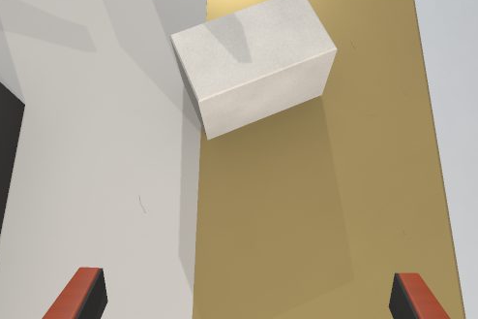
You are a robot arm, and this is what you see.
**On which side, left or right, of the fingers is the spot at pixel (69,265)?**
left

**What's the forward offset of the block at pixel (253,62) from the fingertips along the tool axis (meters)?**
0.114

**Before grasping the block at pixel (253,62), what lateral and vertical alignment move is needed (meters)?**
right by 0.002; up by 0.028

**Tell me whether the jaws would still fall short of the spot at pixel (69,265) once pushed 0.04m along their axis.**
yes

